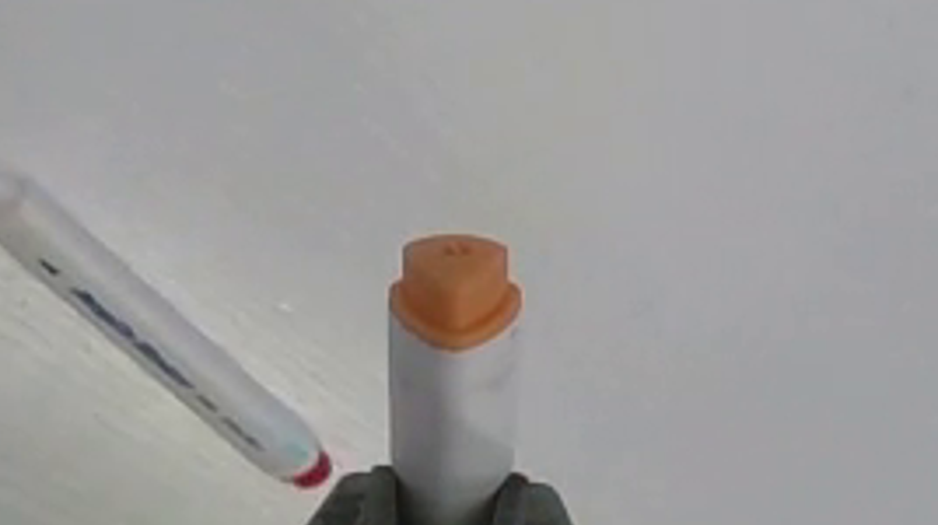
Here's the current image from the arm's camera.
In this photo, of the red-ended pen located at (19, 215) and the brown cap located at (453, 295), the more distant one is the red-ended pen.
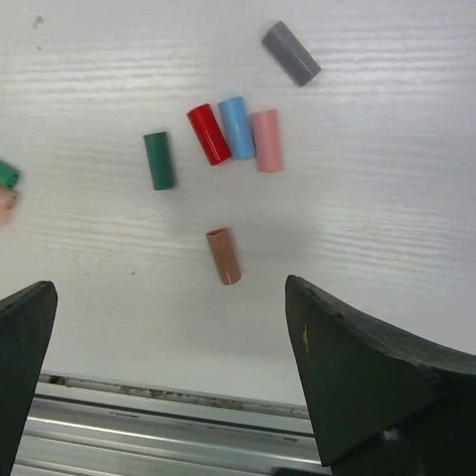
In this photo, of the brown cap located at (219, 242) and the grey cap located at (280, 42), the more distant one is the brown cap.
